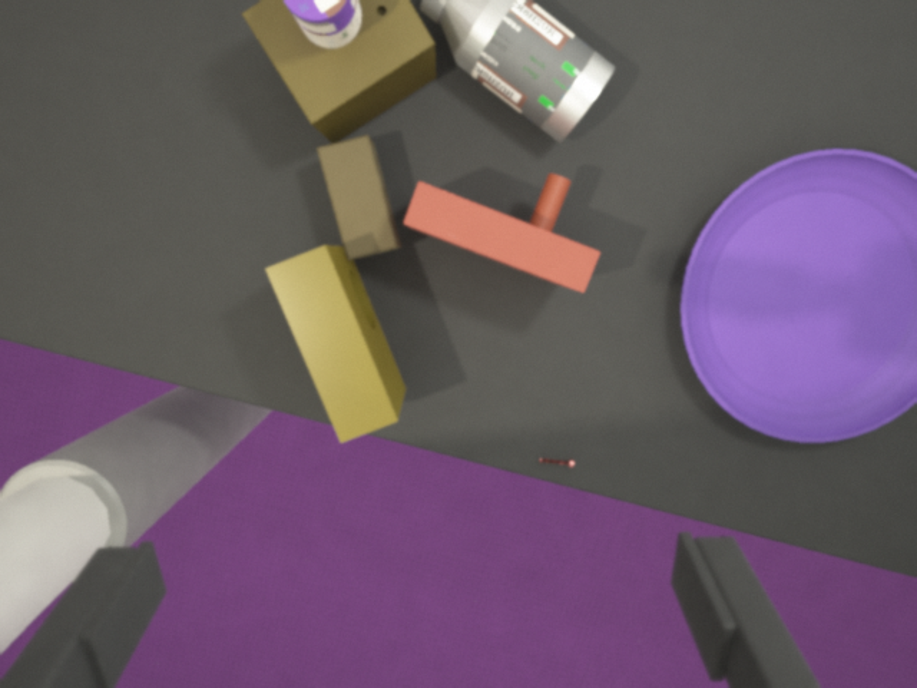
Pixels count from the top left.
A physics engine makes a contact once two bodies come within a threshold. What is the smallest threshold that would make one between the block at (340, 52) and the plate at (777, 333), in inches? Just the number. 8
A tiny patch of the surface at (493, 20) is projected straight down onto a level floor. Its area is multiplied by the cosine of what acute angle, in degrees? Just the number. 5
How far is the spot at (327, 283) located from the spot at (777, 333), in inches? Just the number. 12
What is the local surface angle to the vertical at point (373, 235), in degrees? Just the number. 90
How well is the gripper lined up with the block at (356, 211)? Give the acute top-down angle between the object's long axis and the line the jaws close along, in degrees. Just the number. 77
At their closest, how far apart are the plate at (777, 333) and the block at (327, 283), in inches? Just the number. 8
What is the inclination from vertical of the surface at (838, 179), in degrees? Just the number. 65
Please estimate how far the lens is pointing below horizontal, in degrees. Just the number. 81
